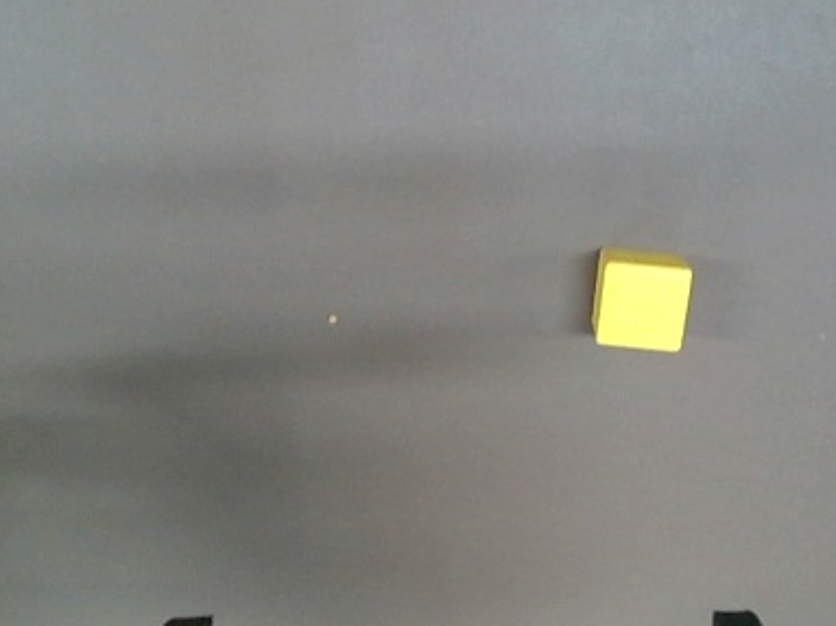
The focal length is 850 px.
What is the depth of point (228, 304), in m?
0.542
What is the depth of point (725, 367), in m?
0.544
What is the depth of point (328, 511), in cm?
58.1
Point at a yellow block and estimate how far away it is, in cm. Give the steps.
Location: (642, 286)
Edges: (597, 295), (688, 305)
Apparent size = √((688 − 597)² + (305 − 295)²) = 92 px
Actual size ≈ 5.2 cm
Depth = focal length × actual size / apparent size = 850 × 5.2 / 92 = 48.0 cm
